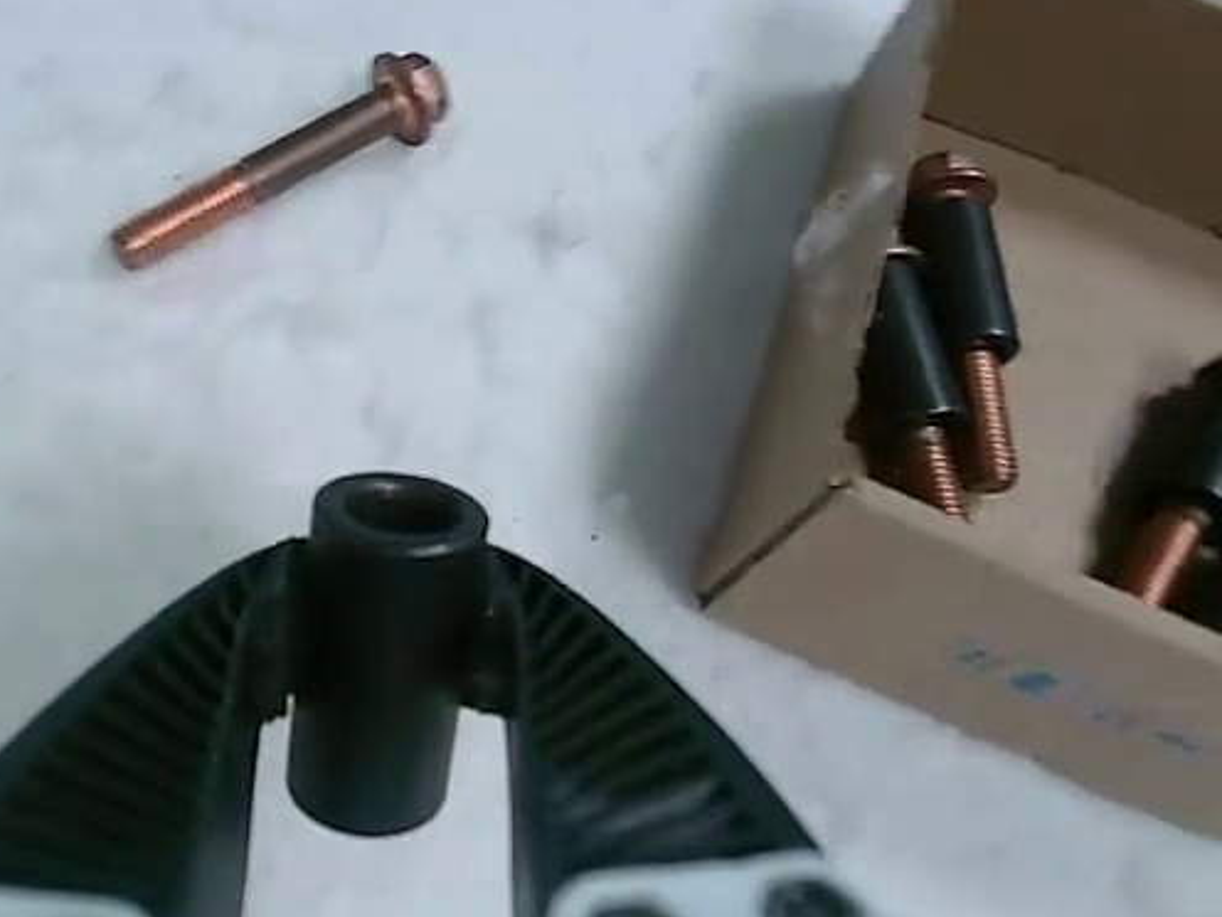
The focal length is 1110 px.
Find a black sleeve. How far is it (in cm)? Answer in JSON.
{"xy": [380, 666], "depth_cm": 12.0}
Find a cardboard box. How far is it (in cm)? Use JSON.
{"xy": [976, 605], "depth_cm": 16.1}
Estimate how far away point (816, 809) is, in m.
0.181
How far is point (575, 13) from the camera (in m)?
0.268
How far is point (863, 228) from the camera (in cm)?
18.6
